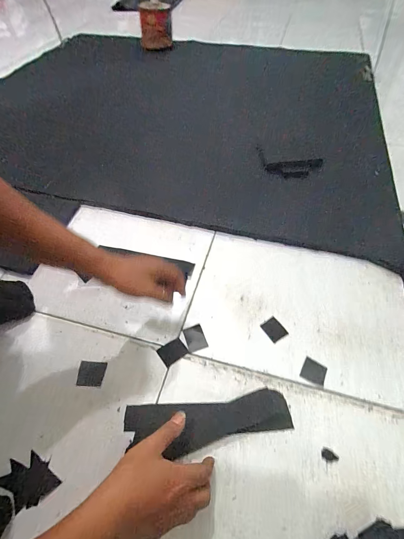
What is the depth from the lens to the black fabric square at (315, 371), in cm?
46.3
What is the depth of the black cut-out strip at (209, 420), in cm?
41.9
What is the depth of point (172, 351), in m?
0.49
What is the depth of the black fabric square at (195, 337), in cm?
49.8
